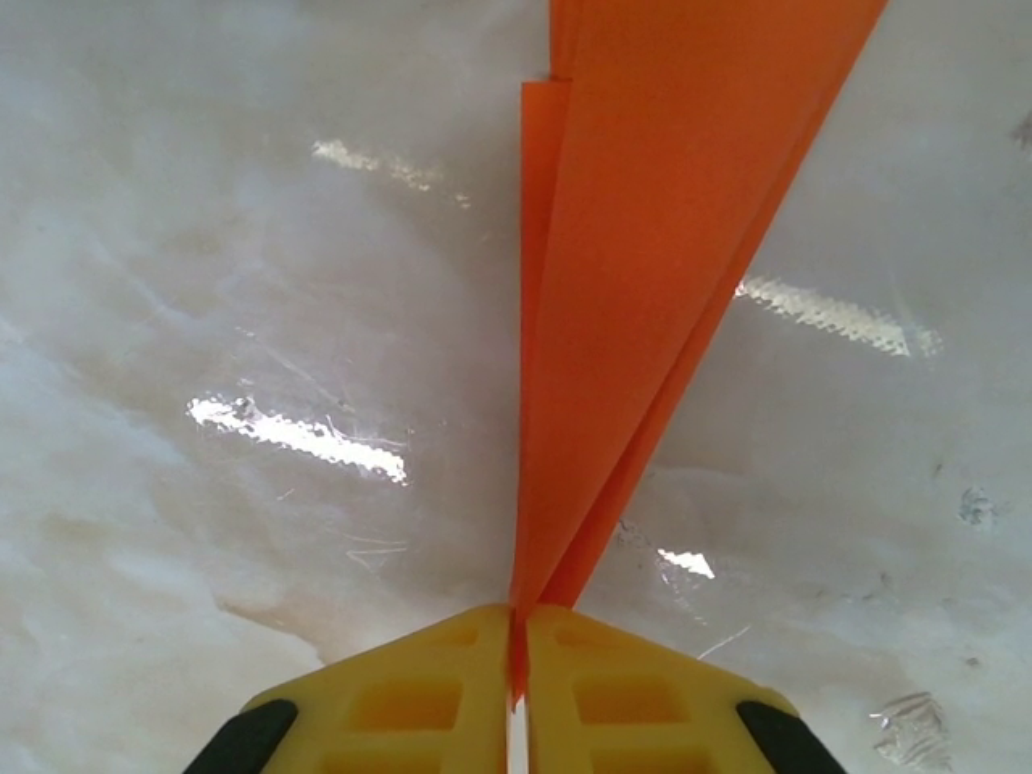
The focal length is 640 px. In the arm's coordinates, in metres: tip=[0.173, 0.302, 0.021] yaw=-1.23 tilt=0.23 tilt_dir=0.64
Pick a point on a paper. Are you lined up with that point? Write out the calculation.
Paper: at (676, 242)
Where the gripper would land: (525, 582)
Gap right in the picture ≈ 0.022 m
Gap up in the picture ≈ 0.056 m
Picture right, in the arm's axes = (cos(yaw), sin(yaw)) = (cos(-1.23), sin(-1.23)) = (0.334, -0.942)
Picture up, in the arm's axes = (-sin(yaw), cos(yaw)) = (0.942, 0.334)
Move = gap right × picture right + gap up × picture up = 0.022 × (0.334, -0.942) + 0.056 × (0.942, 0.334) = (0.060, -0.002) m
Goal = tip + move = (0.173, 0.302) + (0.060, -0.002) = (0.233, 0.300) m
Length of the move = √(0.060² + (-0.002)²) = 0.060 m
Lined up (within 0.02 m)? 0.060 ≥ 0.02, so no
